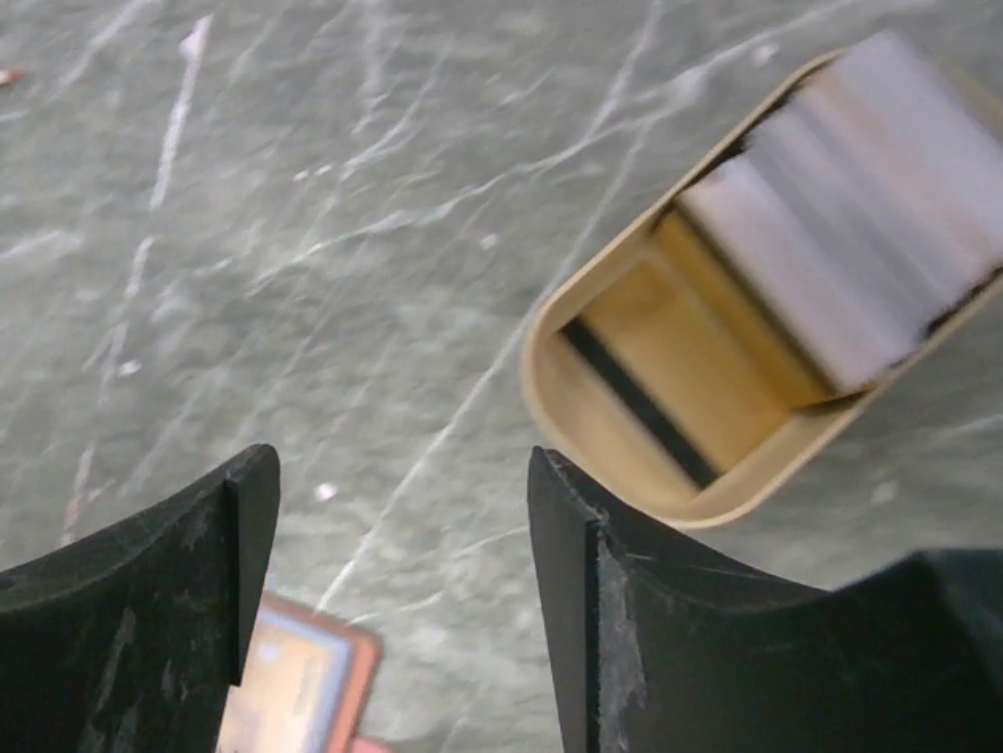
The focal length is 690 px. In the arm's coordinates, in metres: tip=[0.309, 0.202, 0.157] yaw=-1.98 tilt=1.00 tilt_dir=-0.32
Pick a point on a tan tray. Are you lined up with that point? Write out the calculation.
Tan tray: at (569, 398)
Where the gripper would land if lowered straight down: (466, 466)
Error right in the image ≈ 0.044 m
Error up in the image ≈ 0.028 m
Image right, in the arm's axes = (cos(yaw), sin(yaw)) = (cos(-1.98), sin(-1.98)) = (-0.398, -0.917)
Image up, in the arm's axes = (-sin(yaw), cos(yaw)) = (0.917, -0.398)
Move = error right × image right + error up × image up = 0.044 × (-0.398, -0.917) + 0.028 × (0.917, -0.398) = (0.008, -0.051) m
New position = tip + move = (0.309, 0.202) + (0.008, -0.051) = (0.317, 0.151) m
Distance to move = √(0.008² + (-0.051)²) = 0.052 m
Lined up (within 0.02 m)? 0.052 ≥ 0.02, so no
